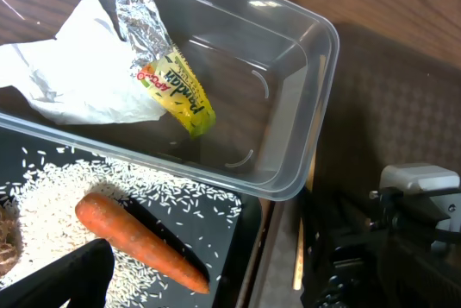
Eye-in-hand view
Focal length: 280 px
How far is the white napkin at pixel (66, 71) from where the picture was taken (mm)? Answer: I'd estimate 232 millimetres.
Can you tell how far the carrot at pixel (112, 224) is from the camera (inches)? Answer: 8.7 inches, roughly.
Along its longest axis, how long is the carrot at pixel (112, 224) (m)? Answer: 0.131 metres.
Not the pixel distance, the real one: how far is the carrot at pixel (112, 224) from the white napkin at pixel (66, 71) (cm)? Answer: Roughly 13.3 centimetres.
